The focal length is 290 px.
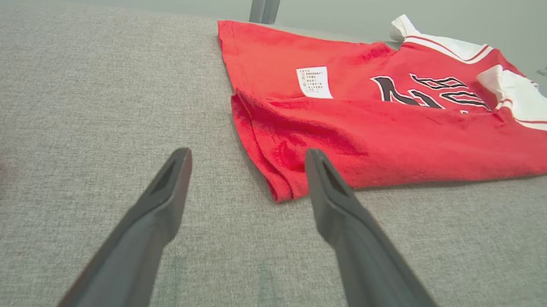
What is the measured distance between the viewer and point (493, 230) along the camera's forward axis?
21.7 centimetres

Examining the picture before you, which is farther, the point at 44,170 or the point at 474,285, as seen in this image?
the point at 474,285

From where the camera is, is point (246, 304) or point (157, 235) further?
point (246, 304)

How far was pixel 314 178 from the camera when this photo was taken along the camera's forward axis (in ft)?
0.313

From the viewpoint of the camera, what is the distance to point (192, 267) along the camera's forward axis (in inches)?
5.76

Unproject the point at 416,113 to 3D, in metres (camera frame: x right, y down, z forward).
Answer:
(0.120, -0.034, 0.253)

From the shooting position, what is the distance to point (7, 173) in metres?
0.146

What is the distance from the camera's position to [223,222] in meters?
0.166

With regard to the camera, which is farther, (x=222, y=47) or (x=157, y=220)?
(x=222, y=47)

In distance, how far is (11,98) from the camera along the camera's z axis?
181 mm

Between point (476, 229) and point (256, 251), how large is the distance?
0.160 meters

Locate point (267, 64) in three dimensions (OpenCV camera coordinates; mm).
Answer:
(-6, -90, 284)

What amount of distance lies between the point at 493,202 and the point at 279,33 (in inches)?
10.03

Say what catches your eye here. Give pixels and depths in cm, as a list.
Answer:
- garment (391, 116): 23.9 cm

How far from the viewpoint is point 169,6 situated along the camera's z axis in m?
0.609

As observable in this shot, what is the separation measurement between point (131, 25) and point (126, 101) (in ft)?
0.460

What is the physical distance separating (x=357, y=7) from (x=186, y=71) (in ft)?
2.073

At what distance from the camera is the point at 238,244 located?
0.527ft
